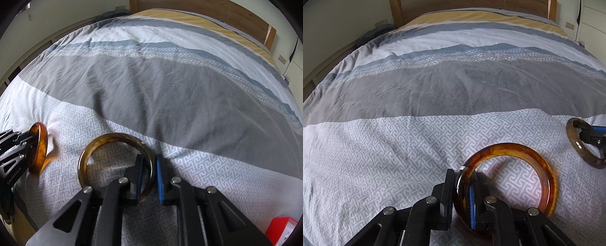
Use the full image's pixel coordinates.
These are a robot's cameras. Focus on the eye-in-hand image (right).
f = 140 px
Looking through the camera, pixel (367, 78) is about 0.26 m away.
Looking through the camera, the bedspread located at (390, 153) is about 0.12 m away.
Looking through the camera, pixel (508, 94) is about 0.16 m away.
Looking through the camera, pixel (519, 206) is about 0.08 m away.
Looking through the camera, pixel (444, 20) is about 0.84 m away.
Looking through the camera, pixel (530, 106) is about 0.14 m away.
